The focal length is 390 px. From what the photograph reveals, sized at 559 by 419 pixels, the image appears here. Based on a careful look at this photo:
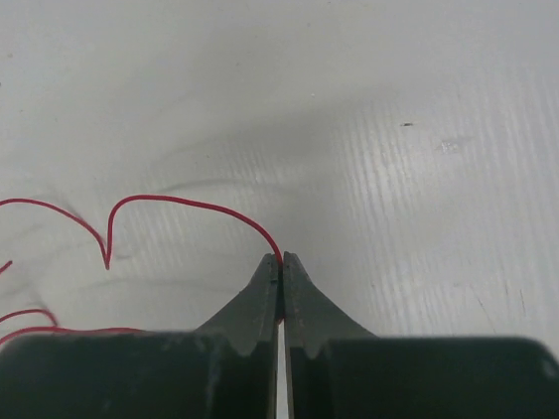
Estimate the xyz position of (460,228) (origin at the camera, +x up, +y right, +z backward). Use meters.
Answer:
(-0.010, 0.089, -0.189)

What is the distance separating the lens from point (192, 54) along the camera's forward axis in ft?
0.631

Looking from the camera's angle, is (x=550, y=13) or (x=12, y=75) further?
(x=12, y=75)

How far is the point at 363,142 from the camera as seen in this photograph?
0.189 meters

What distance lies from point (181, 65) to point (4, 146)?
0.346ft

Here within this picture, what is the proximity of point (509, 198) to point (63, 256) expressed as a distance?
23.2 centimetres

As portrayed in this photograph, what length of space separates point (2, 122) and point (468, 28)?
239 millimetres

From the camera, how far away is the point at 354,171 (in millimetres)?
191

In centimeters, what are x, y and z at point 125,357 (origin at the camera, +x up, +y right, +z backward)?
(-1.2, -1.3, -3.2)

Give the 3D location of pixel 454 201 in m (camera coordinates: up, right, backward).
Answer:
(0.004, 0.085, -0.188)

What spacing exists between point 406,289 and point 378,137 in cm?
7.7

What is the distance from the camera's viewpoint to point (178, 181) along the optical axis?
199 millimetres

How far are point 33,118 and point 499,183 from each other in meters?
0.239

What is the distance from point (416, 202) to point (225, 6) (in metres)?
0.133

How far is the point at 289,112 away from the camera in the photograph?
0.626 ft

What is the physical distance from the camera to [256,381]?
0.154ft

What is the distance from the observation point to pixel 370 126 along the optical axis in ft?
0.617

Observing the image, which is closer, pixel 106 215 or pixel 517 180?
pixel 517 180

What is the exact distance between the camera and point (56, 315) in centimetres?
21.3

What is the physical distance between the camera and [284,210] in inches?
7.71
